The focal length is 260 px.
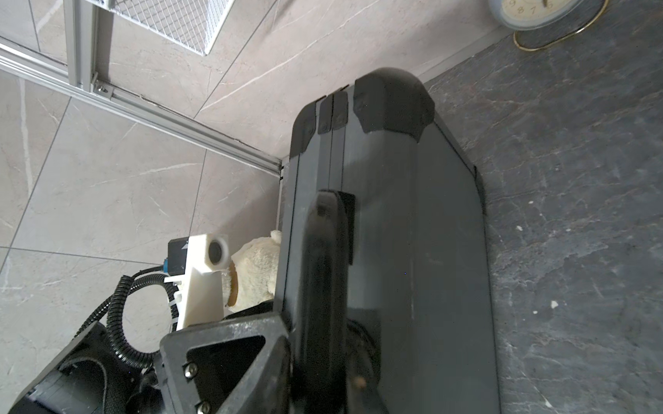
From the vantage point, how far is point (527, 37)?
31.2cm

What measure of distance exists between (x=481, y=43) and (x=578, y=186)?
0.209 meters

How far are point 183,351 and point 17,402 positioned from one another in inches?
5.18

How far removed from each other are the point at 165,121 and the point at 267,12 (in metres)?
0.339

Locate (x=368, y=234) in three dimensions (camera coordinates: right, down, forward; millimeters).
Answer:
(19, 13, 134)

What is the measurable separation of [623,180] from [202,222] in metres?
0.645

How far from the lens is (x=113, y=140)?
19.13 inches

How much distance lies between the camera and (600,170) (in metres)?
0.244

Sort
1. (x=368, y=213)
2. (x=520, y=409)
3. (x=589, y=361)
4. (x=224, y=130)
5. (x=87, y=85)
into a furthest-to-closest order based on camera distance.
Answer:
(x=224, y=130) > (x=87, y=85) > (x=520, y=409) > (x=589, y=361) > (x=368, y=213)

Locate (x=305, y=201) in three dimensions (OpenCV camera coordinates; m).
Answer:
(-0.019, -0.004, 0.178)

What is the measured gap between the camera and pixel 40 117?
41.9 centimetres

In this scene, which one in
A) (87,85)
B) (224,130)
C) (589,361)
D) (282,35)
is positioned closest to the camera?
(589,361)

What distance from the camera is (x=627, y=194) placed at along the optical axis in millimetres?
230

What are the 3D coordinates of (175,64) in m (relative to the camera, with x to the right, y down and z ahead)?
(-0.262, -0.222, 0.418)

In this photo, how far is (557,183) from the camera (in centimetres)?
26.4

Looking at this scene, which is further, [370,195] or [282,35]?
[282,35]

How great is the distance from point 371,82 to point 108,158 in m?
0.550

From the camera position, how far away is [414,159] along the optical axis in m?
0.160

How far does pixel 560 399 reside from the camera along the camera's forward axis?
0.232 m

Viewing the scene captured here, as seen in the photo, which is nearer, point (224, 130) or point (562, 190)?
point (562, 190)

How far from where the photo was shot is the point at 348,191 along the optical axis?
0.503 feet

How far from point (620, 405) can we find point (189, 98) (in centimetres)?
66.4

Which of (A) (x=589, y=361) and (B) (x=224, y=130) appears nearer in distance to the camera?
(A) (x=589, y=361)
